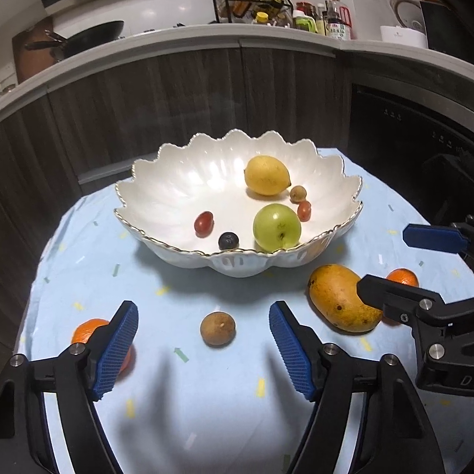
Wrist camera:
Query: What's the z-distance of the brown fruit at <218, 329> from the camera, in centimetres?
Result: The camera is 15.6 centimetres from the brown fruit at <218, 329>.
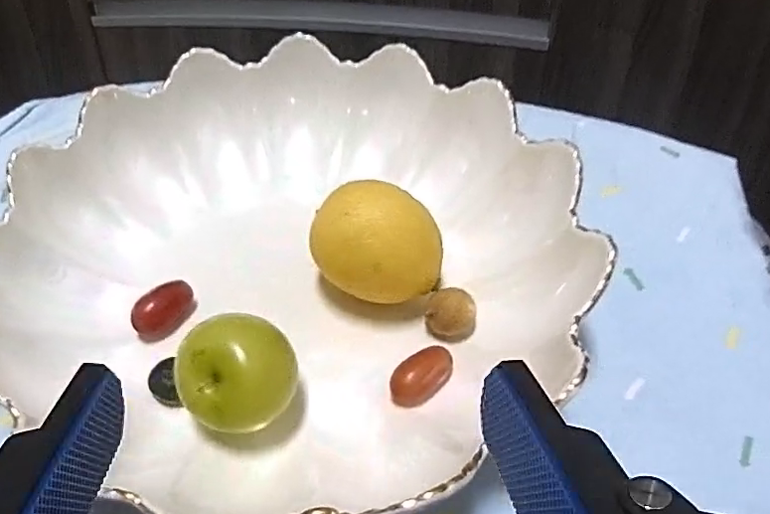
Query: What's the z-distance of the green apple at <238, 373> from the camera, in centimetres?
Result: The camera is 21.5 centimetres from the green apple at <238, 373>.
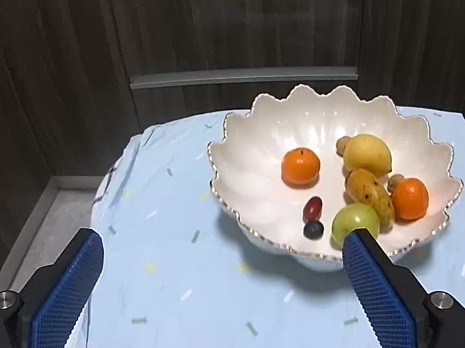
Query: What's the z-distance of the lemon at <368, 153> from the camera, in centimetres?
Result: The camera is 35.6 centimetres from the lemon at <368, 153>.
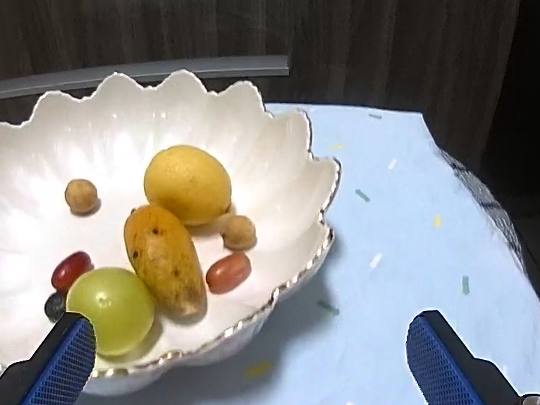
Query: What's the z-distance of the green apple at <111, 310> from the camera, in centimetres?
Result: The camera is 20.7 centimetres from the green apple at <111, 310>.
